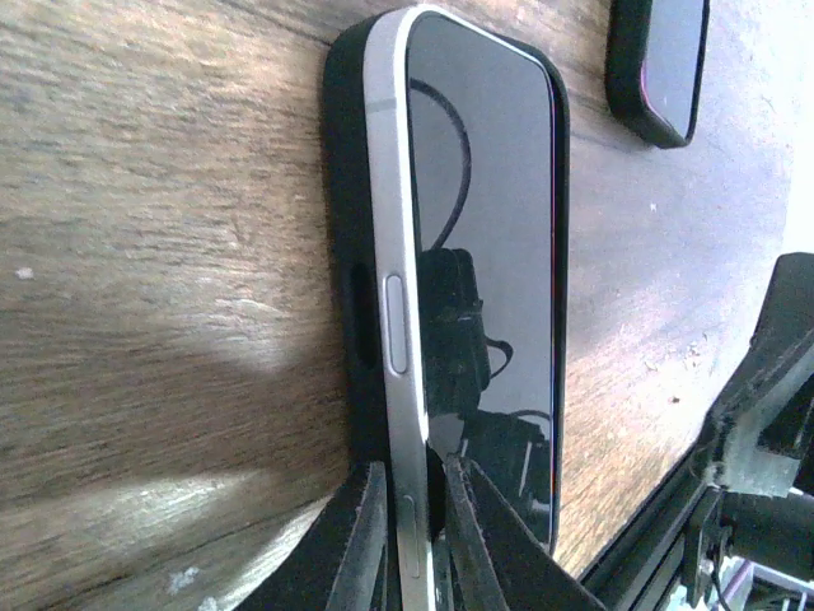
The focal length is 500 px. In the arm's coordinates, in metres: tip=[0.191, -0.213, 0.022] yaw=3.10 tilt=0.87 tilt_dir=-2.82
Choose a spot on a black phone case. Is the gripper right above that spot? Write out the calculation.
Black phone case: at (628, 32)
Spot straight below the gripper: (415, 491)
Offset right in the image ≈ 0.118 m
Offset up in the image ≈ 0.115 m
Image right, in the arm's axes = (cos(yaw), sin(yaw)) = (cos(3.10), sin(3.10)) = (-0.999, 0.042)
Image up, in the arm's axes = (-sin(yaw), cos(yaw)) = (-0.042, -0.999)
Move = offset right × image right + offset up × image up = 0.118 × (-0.999, 0.042) + 0.115 × (-0.042, -0.999) = (-0.123, -0.110) m
Goal = tip + move = (0.191, -0.213) + (-0.123, -0.110) = (0.068, -0.323) m
Distance to move = √((-0.123)² + (-0.110)²) = 0.165 m
Lined up (within 0.02 m)? 0.165 ≥ 0.02, so no
